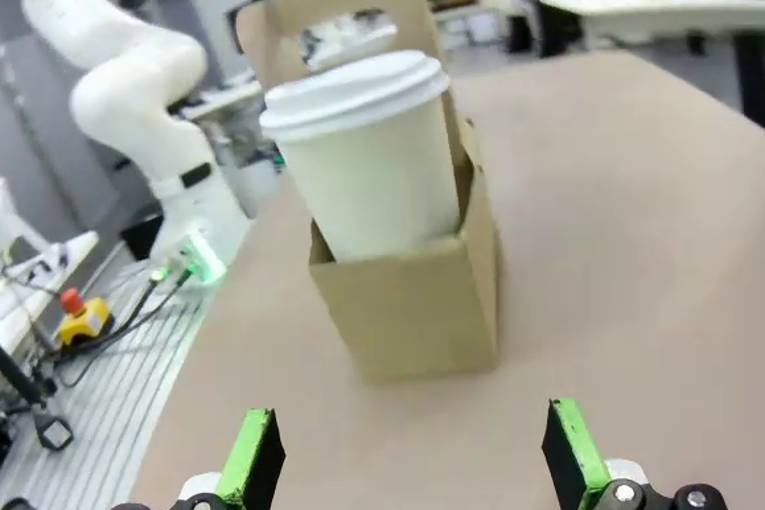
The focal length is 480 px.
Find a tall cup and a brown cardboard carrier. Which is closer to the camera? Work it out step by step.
Tall cup: pixel (356, 128), depth ~ 18.2 cm
Brown cardboard carrier: pixel (412, 313), depth ~ 25.2 cm
Depths: 18.2 < 25.2
Answer: tall cup
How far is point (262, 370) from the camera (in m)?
0.34
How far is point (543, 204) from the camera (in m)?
0.40
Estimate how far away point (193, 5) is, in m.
5.13
